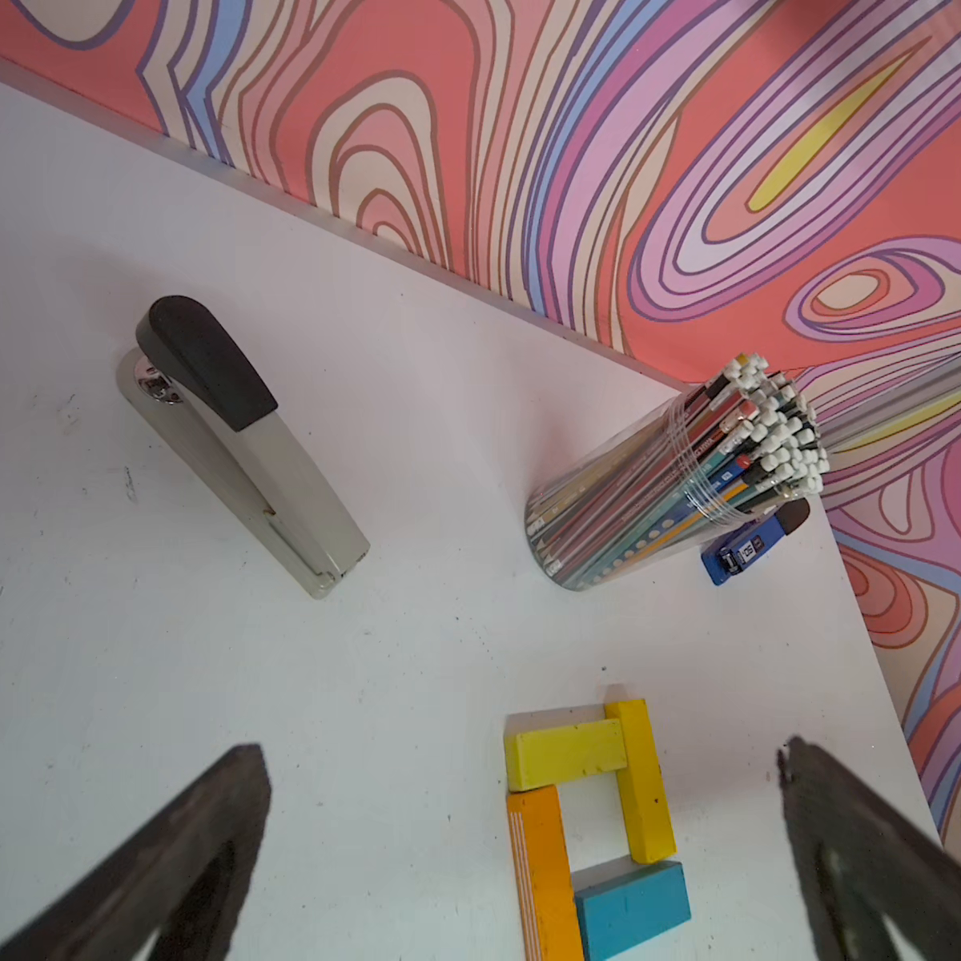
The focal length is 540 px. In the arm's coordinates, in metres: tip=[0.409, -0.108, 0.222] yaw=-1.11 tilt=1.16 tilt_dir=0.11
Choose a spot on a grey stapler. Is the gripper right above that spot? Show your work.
Grey stapler: pixel (247, 449)
Where the gripper would land: (231, 816)
Error right in the picture ≈ -0.041 m (measured parallel to the ground, though from here the point appears right of the landing spot)
Error up in the picture ≈ 0.134 m
Picture right, in the arm's axes = (cos(yaw), sin(yaw)) = (cos(-1.11), sin(-1.11)) = (0.445, -0.896)
Picture up, in the arm's axes = (-sin(yaw), cos(yaw)) = (0.896, 0.445)
Move = error right · picture right + error up · picture up = -0.041 · (0.445, -0.896) + 0.134 · (0.896, 0.445) = (0.102, 0.096) m
Target = tip + move = (0.409, -0.108) + (0.102, 0.096) = (0.511, -0.012) m
Distance to move = √(0.102² + 0.096²) = 0.140 m
Lined up (within 0.02 m)? 0.140 ≥ 0.02, so no
